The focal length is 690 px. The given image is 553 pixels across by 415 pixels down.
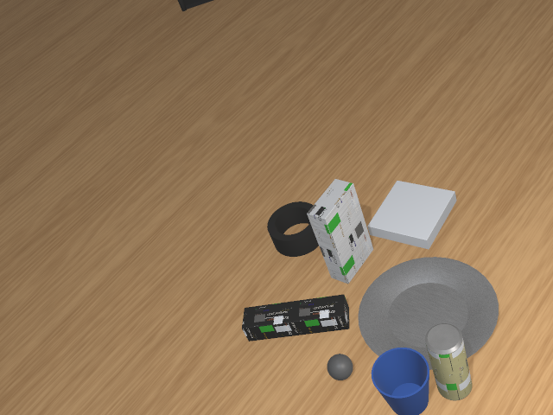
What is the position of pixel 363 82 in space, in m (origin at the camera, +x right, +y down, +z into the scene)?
(0.219, -0.314, 1.737)

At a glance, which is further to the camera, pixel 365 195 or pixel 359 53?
pixel 359 53

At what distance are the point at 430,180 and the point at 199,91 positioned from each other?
802mm

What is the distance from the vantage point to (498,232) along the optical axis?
1.266 meters

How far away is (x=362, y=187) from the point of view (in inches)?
57.57

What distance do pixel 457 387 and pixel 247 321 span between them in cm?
39.0

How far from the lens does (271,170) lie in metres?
1.594

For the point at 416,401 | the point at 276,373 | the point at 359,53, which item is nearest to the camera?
the point at 416,401

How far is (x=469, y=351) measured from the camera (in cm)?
109.3

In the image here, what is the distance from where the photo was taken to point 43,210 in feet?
5.760

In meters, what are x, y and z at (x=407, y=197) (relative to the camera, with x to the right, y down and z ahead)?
(0.258, -0.020, 1.361)

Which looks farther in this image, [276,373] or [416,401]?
[276,373]

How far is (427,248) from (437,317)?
16.1cm

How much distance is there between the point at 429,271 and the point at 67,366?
2.353 ft

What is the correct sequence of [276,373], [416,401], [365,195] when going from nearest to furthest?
1. [416,401]
2. [276,373]
3. [365,195]

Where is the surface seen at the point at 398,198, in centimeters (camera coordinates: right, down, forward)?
(24.2, -1.8, 136.7)

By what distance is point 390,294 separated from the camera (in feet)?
4.033

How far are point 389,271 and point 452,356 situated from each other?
0.301 meters

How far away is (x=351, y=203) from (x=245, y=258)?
0.295 metres

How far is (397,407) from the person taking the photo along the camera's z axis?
1036 mm

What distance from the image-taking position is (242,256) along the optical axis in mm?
1422

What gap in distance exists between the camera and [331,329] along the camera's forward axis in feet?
3.989
